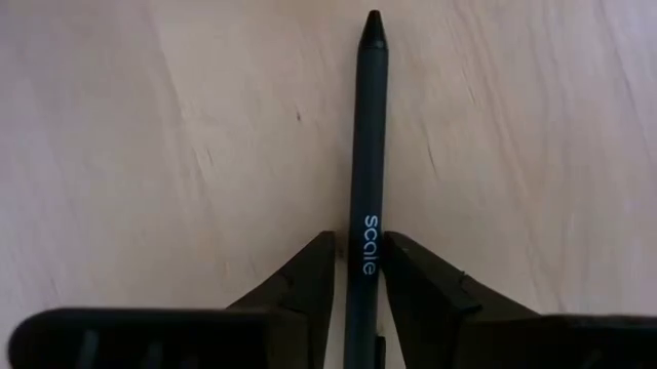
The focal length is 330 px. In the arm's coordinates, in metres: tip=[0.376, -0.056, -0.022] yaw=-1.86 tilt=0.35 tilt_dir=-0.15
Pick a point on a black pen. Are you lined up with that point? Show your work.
Black pen: pixel (365, 235)
Going straight down, the gripper lands at: (362, 245)
Gap right in the image: about 0.000 m
Gap up in the image: about 0.006 m
Image right, in the arm's axes = (cos(yaw), sin(yaw)) = (cos(-1.86), sin(-1.86)) = (-0.285, -0.958)
Image up, in the arm's axes = (-sin(yaw), cos(yaw)) = (0.958, -0.285)
Move = gap right * image right + gap up * image up = 0.000 * (-0.285, -0.958) + 0.006 * (0.958, -0.285) = (0.006, -0.002) m
Target = tip + move = (0.376, -0.056) + (0.006, -0.002) = (0.382, -0.058) m
Length of the move = sqrt(0.006^2 + (-0.002)^2) = 0.006 m
Lined up (within 0.02 m)? 0.006 < 0.02, so yes
